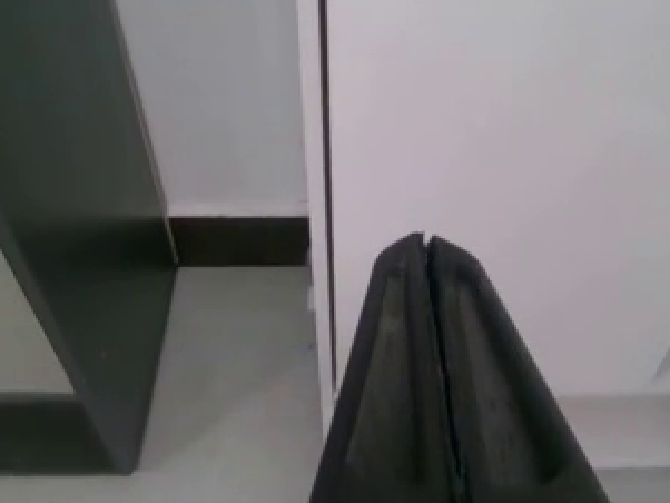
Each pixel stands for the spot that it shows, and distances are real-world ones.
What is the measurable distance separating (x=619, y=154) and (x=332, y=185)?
0.146 meters

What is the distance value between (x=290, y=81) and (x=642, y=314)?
34.8 centimetres

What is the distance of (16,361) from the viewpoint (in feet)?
1.626

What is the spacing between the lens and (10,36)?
1.339 ft

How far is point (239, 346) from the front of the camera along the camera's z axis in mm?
717

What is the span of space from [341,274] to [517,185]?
0.115m

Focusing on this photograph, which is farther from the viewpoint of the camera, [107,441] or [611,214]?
[107,441]

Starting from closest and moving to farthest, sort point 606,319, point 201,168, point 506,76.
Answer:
1. point 506,76
2. point 606,319
3. point 201,168

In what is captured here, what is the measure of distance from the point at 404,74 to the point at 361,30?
2.9 centimetres

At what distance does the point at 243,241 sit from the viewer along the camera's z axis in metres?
0.766

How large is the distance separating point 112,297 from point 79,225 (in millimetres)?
85

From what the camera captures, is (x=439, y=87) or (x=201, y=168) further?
(x=201, y=168)

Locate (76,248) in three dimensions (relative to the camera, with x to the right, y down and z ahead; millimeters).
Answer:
(-174, -1, 502)

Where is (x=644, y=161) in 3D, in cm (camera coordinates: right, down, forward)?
(15.8, -4.6, 36.6)

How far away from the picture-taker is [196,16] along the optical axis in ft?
1.940

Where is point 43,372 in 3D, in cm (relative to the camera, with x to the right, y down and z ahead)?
(-20.0, 8.4, 50.5)

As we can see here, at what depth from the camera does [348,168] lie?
0.371 metres

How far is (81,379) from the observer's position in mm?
513

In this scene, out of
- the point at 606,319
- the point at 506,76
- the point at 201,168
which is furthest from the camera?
the point at 201,168

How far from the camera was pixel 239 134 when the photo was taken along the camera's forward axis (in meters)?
0.674

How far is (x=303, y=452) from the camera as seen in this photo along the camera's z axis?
0.634m

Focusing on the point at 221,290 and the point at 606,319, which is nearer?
the point at 606,319

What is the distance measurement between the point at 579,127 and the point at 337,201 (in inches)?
5.02
